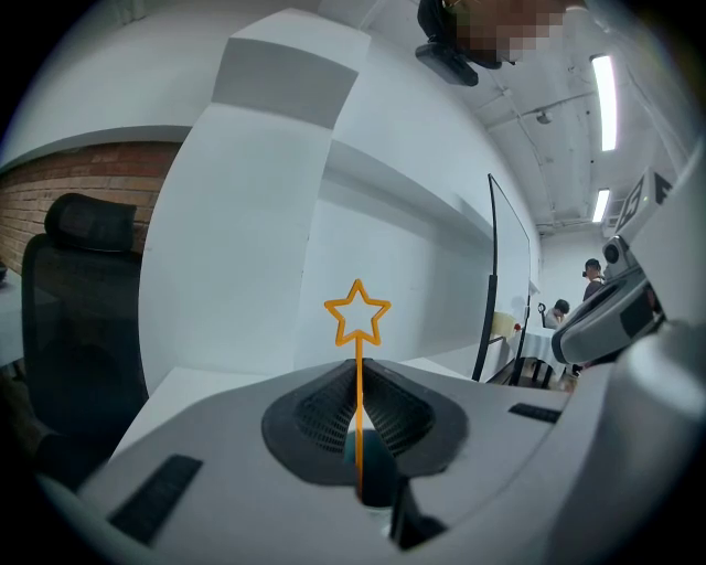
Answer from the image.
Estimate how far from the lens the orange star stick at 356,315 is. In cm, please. 66.6
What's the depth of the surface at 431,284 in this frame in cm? 88.0
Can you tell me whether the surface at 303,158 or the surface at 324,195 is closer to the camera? surface at 303,158
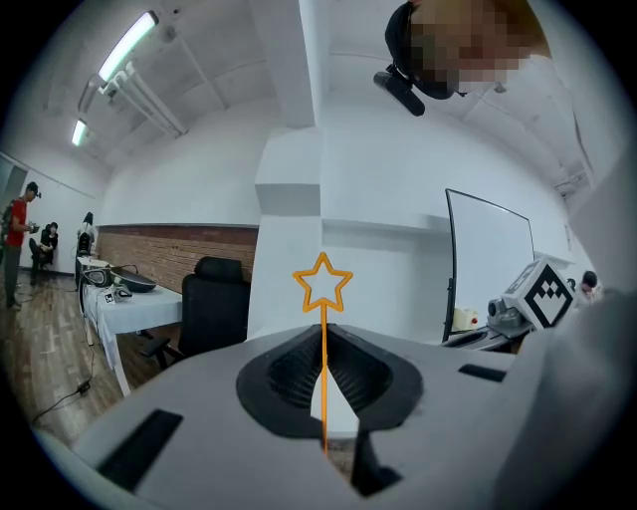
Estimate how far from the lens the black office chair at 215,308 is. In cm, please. 84.9
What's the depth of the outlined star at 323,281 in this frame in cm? 101.5
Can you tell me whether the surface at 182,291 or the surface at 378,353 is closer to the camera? surface at 378,353
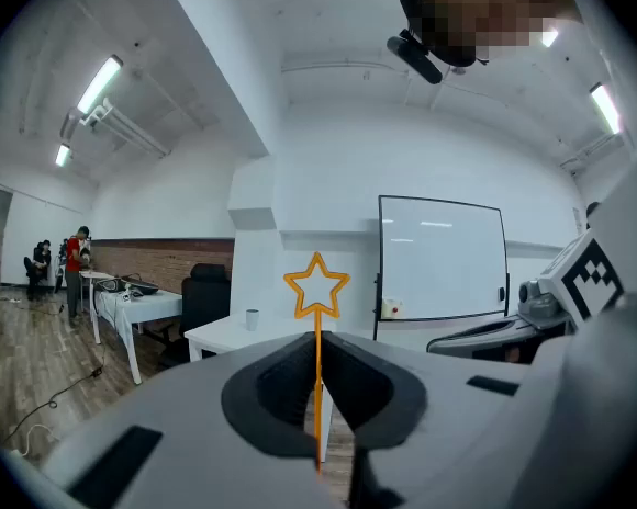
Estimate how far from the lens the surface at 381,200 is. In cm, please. 112.6
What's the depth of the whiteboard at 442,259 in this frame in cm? 103.7
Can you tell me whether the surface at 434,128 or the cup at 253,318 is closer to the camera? cup at 253,318
